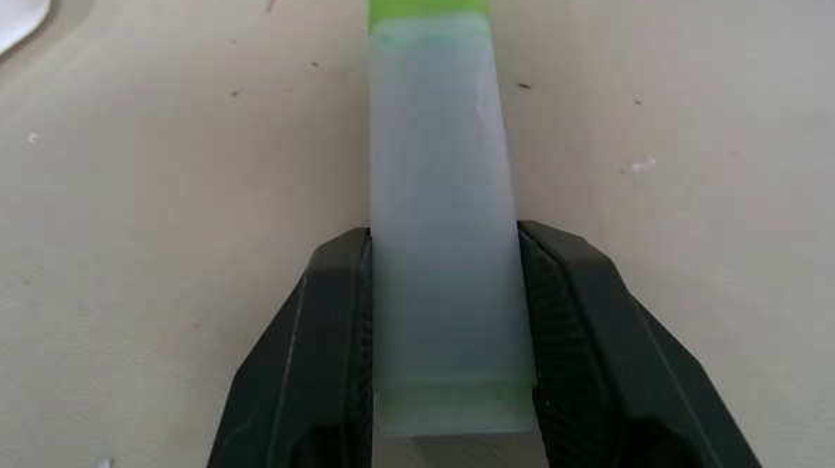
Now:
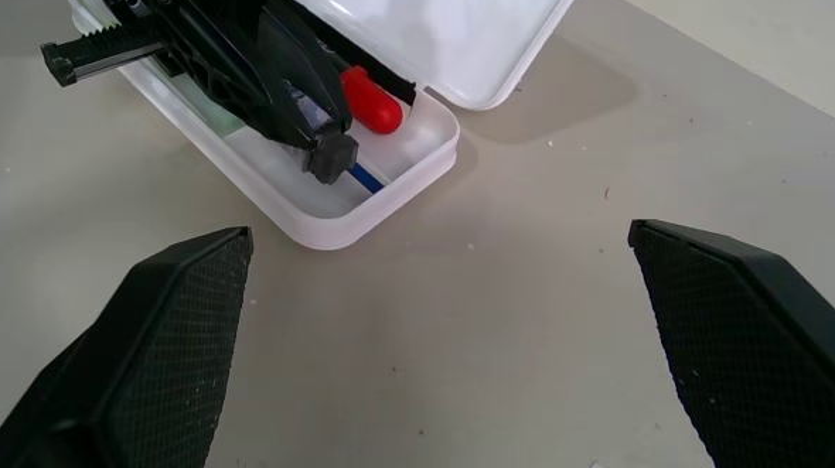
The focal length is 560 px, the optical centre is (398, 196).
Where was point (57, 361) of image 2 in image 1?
on the gripper
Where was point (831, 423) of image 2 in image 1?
on the gripper
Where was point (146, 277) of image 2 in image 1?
on the gripper
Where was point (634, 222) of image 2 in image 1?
on the gripper
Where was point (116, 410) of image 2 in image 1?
on the gripper
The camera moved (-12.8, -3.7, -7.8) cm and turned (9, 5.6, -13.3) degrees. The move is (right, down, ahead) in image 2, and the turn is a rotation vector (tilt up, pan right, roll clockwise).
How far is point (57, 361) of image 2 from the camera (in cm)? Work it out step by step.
Same point in image 1: it moves with the camera, so can't triangulate
Depth by eye ≈ 6.1 cm
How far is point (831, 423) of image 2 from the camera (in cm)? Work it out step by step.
Same point in image 1: it moves with the camera, so can't triangulate
Depth by eye ≈ 5.7 cm
